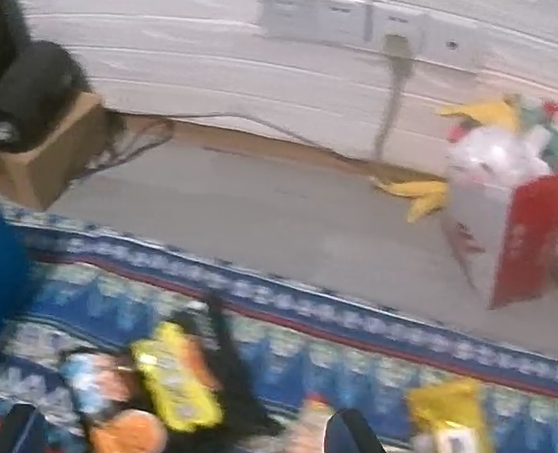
closer one (pixel 338,375, pixel 549,156) = Pixel 338,375.
far object pixel 127,361 vs pixel 222,61 = Pixel 222,61.
camera range to pixel 311,36 = 785 mm.
pixel 530,355 camera range = 290 mm.
